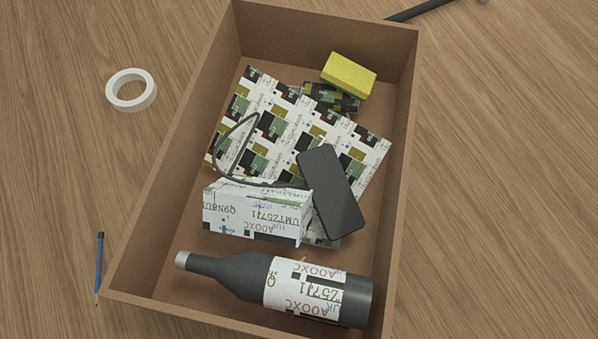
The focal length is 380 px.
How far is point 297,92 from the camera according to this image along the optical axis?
2.274 ft

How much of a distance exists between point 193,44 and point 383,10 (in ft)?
1.613

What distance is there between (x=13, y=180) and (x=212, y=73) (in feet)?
1.525

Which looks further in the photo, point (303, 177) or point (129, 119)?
point (129, 119)

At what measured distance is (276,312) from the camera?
67.4cm

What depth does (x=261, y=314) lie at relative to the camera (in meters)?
0.673

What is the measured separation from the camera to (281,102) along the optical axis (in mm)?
701

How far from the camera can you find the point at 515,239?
2.416 ft

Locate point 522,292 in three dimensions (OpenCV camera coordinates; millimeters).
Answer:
(405, 222, 695)

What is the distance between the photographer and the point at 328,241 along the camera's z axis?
2.254ft

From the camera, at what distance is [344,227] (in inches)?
25.65

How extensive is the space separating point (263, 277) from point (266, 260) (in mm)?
28

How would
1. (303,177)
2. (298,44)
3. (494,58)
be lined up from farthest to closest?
(494,58), (298,44), (303,177)

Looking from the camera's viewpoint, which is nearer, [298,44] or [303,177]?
[303,177]

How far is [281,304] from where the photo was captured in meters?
0.552

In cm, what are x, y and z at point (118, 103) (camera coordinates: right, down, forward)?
(-39.5, -14.4, 83.6)

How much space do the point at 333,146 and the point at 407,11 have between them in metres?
0.485

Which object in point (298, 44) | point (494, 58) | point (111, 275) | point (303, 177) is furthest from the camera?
point (494, 58)

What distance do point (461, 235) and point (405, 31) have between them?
0.410m

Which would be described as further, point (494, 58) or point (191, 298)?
point (494, 58)

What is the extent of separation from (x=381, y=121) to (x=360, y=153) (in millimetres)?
185

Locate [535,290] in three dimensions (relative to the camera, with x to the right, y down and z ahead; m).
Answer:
(0.430, 0.220, 0.696)

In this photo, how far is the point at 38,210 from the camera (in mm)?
755
